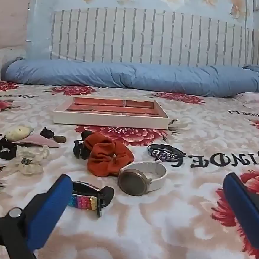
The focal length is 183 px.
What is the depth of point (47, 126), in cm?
45.6
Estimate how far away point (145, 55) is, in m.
1.456
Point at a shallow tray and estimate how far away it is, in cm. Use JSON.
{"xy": [111, 120], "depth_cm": 49.2}
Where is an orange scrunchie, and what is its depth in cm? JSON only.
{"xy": [108, 153], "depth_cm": 28.9}
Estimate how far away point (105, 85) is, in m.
1.087
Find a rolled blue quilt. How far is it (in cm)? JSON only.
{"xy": [140, 77], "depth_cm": 108.3}
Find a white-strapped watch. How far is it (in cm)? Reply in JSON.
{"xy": [142, 177], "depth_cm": 24.4}
